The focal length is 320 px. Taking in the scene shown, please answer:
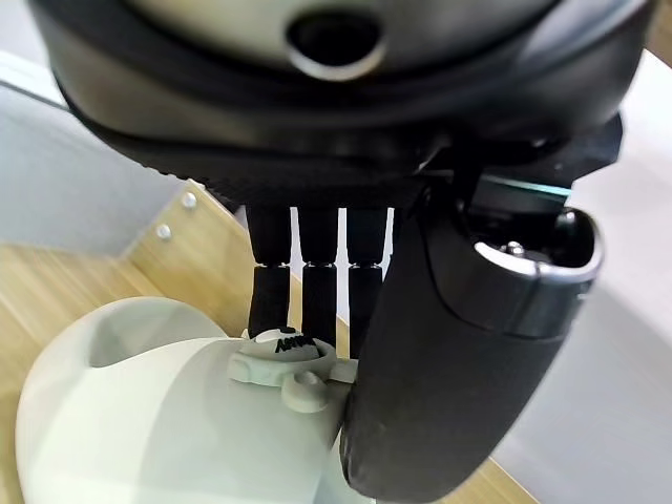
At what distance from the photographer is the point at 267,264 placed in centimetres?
13.8

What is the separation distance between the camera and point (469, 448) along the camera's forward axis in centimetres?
7.6

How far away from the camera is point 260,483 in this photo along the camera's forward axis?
86 millimetres

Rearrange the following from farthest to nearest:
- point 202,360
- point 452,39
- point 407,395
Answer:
point 202,360 > point 407,395 > point 452,39

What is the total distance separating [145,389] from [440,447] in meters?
0.090

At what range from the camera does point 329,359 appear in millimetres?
97

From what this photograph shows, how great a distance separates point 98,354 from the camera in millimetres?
125

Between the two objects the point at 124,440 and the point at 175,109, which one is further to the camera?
the point at 124,440

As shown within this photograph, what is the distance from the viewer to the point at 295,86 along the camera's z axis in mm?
48

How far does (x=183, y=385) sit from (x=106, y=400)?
2.7 centimetres

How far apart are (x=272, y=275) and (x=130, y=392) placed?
0.064 meters

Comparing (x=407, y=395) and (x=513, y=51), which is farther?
(x=407, y=395)

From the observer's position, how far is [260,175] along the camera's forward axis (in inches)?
2.37

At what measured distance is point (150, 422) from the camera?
9.5 cm

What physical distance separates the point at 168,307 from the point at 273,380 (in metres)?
0.105

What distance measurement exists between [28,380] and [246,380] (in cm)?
9.1

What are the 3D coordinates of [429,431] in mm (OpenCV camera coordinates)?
(18, 38, 74)

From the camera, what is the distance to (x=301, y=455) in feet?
0.293

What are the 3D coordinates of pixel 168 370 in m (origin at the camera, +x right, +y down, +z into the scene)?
(-0.059, 0.033, 0.103)

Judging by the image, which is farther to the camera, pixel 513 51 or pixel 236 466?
pixel 236 466

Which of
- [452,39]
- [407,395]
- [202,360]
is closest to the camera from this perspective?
[452,39]

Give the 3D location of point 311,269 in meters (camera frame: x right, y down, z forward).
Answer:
(-0.019, 0.002, 0.150)

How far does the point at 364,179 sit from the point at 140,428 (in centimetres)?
9.7
